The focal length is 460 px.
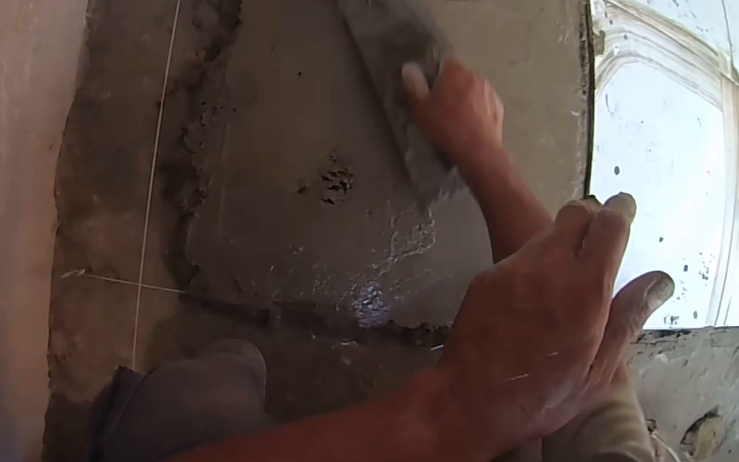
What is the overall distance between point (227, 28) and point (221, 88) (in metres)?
0.09

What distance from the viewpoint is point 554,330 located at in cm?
18.7

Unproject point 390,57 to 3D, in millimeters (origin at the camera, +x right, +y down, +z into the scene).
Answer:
(31, -187, 479)

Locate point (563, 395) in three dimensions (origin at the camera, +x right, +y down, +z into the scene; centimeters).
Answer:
(9.1, 7.1, 18.3)

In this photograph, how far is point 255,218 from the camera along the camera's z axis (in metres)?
0.49

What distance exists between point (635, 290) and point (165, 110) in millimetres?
500

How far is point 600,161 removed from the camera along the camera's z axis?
2.031ft

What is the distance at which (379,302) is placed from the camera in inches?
21.34

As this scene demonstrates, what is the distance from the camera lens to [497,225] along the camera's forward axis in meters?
0.38

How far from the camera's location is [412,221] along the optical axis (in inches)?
21.17

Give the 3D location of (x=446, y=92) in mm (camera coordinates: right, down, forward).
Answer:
(76, -124, 407)

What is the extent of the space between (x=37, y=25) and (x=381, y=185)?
15.96 inches

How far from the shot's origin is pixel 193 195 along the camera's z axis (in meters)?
0.47

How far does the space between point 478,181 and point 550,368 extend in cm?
22.9

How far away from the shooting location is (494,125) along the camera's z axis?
1.354ft

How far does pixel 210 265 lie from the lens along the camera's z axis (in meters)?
0.49
